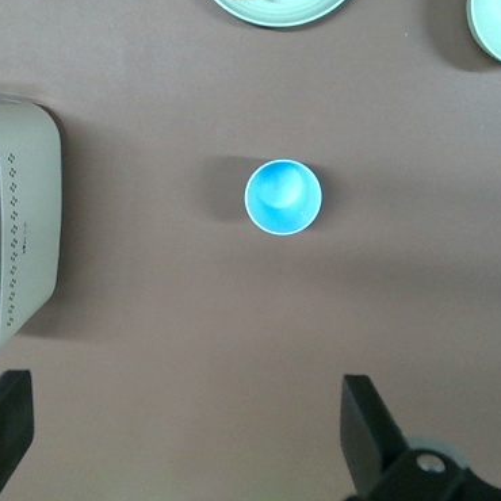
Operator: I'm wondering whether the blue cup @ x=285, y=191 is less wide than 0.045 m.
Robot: no
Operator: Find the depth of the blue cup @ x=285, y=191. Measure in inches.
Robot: 23.8 in
